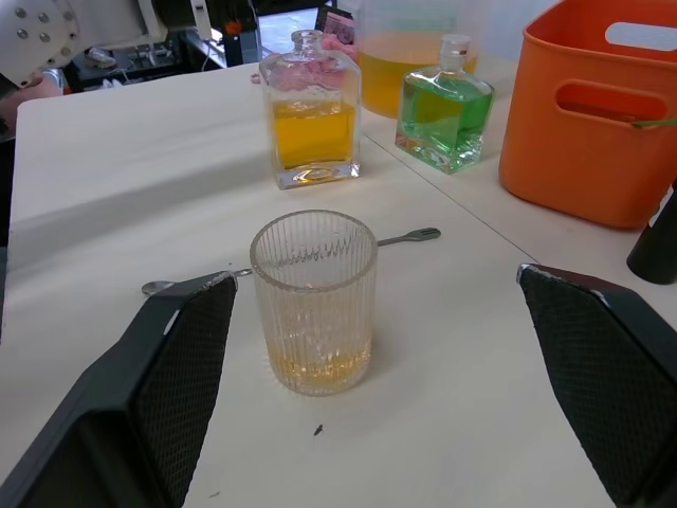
Where along the depth axis is pixel (71, 409), counting from the camera? In m, please. Number only.
0.056
I'd like the distance from the camera to pixel (373, 407). In m, please. Number only.
0.253
From where the camera is, is pixel (442, 141) the more distant one compared to pixel (436, 470)? Reply YES or NO.
YES.
Now find how far pixel (436, 195) is from pixel (436, 470). In m, please. Number only.
0.279
Estimate how far from the lens pixel (197, 78) is. In m, please. Number only.
0.689
